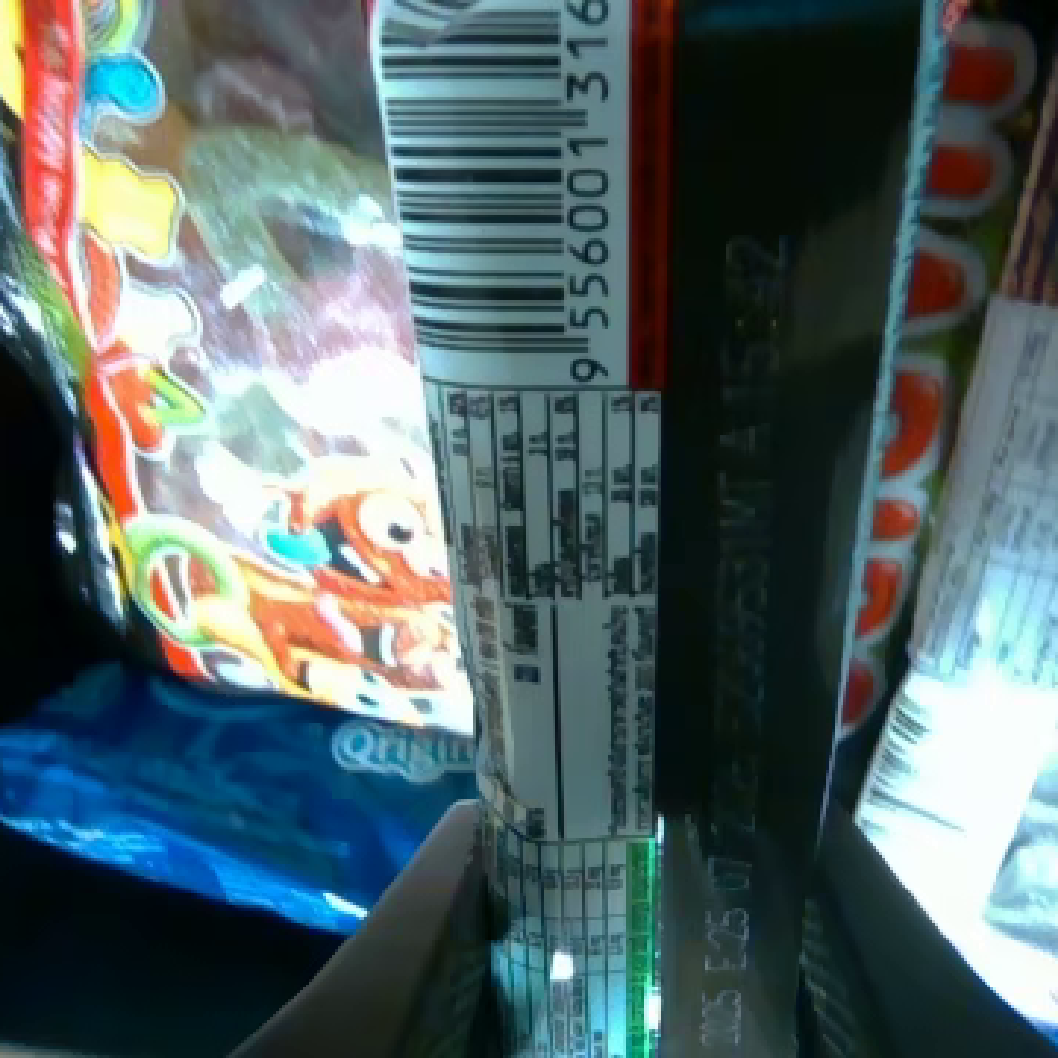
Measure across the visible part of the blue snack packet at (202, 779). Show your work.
Physical span ≈ 3.3 cm
Opposite edges: (180, 888), (220, 695)
Span in pixels = √((220 - 180)² + (888 - 695)²) = 197 px
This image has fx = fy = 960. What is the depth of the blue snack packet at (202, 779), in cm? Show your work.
Depth = focal length · physical span / span in pixels = 960 · 3.3 / 197 = 16.1 cm
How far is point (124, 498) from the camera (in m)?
0.13
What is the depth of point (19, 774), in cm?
15.3
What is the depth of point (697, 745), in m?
0.07
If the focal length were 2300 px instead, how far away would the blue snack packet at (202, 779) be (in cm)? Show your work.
Depth = focal length · physical span / span in pixels = 2300 · 3.3 / 197 = 38.5 cm
